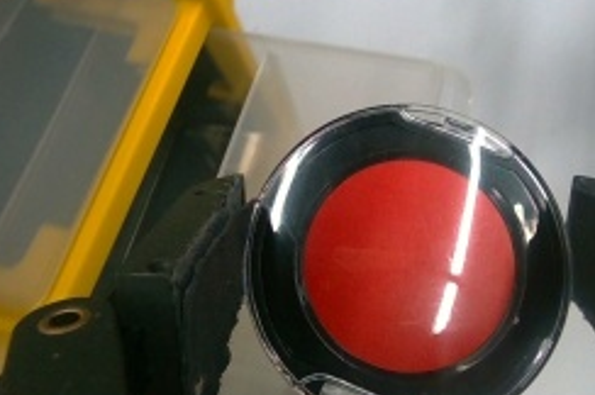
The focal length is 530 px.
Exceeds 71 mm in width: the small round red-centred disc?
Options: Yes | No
No
